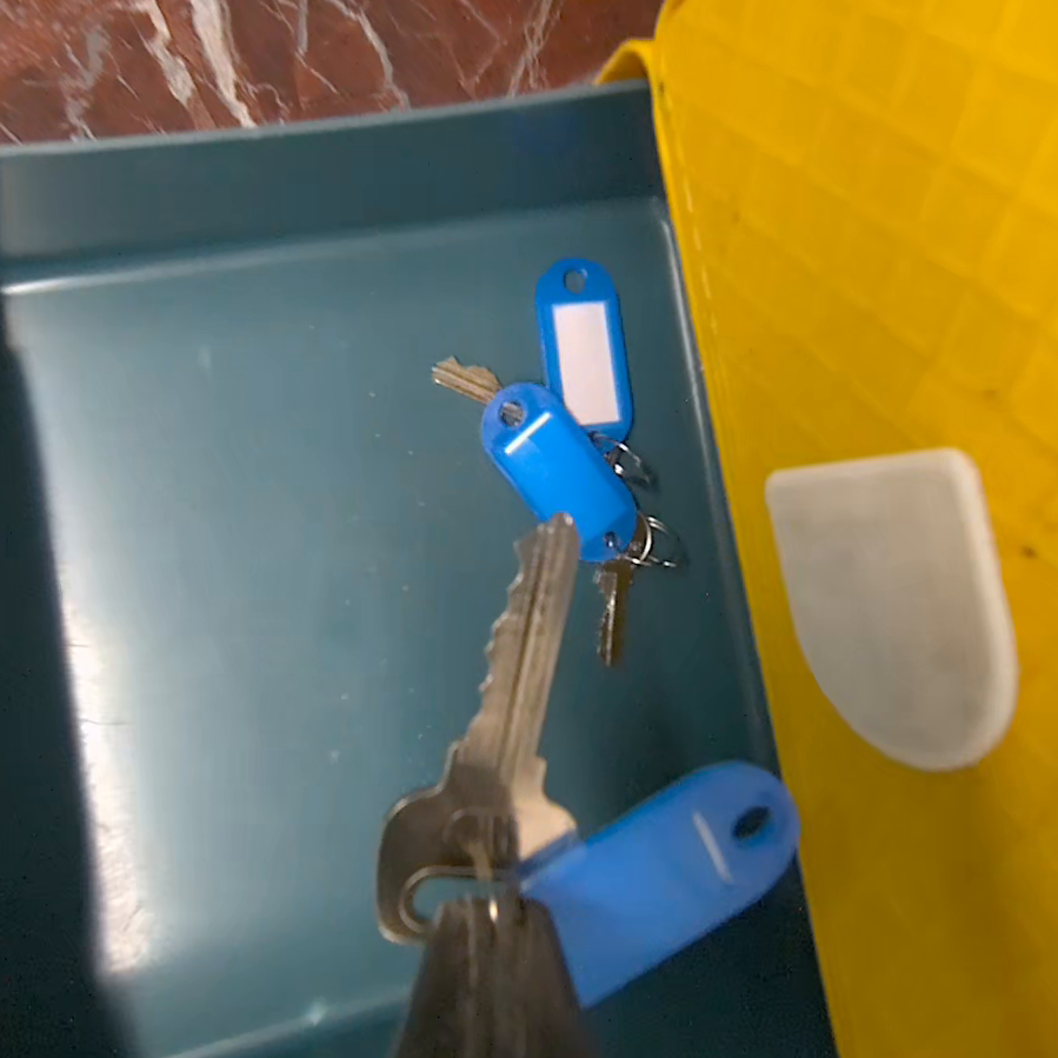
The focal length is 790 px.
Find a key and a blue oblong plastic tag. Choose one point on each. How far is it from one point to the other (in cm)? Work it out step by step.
Key: pixel (484, 820), depth ≈ 10.3 cm
Blue oblong plastic tag: pixel (578, 301), depth ≈ 20.8 cm
Offset in the image plane ≈ 8.8 cm
Depth offset = 20.8 − 10.3 = 10.5 cm
Total distance = √(offset in the image plane² + depth offset²) = √(8.8² + 10.5²) = 13.7 cm
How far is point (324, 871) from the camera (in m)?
0.193
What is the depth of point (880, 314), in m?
0.103
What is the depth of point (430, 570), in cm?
20.1
